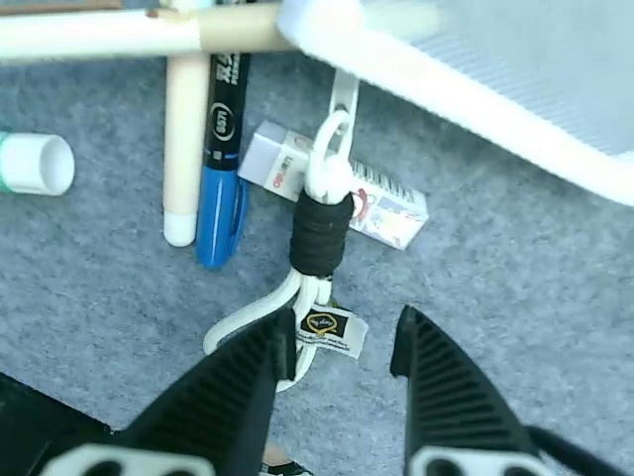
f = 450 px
Q1. In this picture, how far from the camera is the blue marker located at (223, 149)? In cm, please.
A1. 13.8

Q2. In this picture, how far from the camera is the white eraser located at (391, 210)? In cm, please.
A2. 14.1

Q3. In this picture, how far from the camera is the cream pen located at (120, 34)? In cm, please.
A3. 10.9

Q4. In this picture, how far from the camera is the white pen located at (185, 149)? In cm, please.
A4. 13.9

Q5. In this picture, how far from the camera is point (153, 96)? In cm, please.
A5. 14.1

Q6. In this picture, how far from the camera is point (553, 69)? In cm, please.
A6. 12.9

Q7. Compute the norm of the vector from the white pen located at (185, 149) to the cream pen located at (120, 34). In cm, please.
A7. 3.7

Q8. What is the depth value of point (476, 407)? In cm, please.
A8. 8.9

